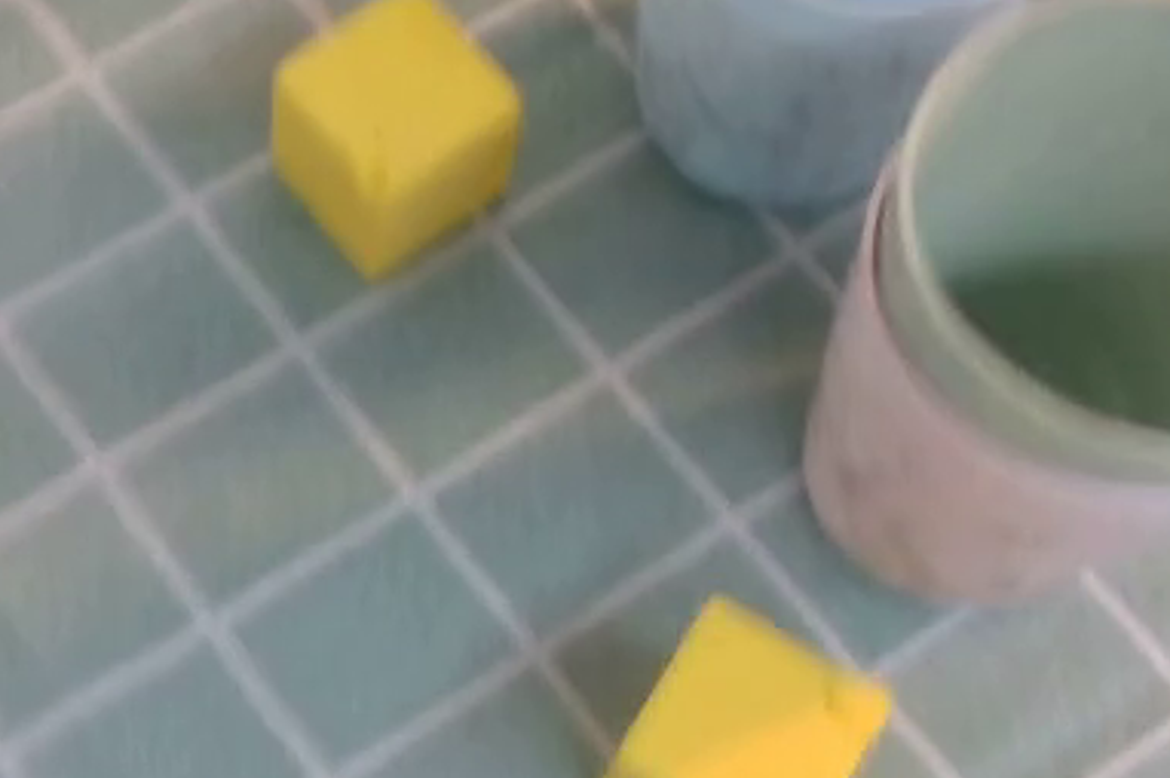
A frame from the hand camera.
Measured in 3D, the distance from the pale green plastic cup at <1101, 191> to the yellow cube at <399, 114> is 13 cm.
A gripper closing on the yellow cube at <399, 114> needs an opening of about 5 cm.
The distance from the camera to the yellow cube at <399, 114> is 36 cm.
Seen from the camera, the pale green plastic cup lies at a depth of 31 cm.
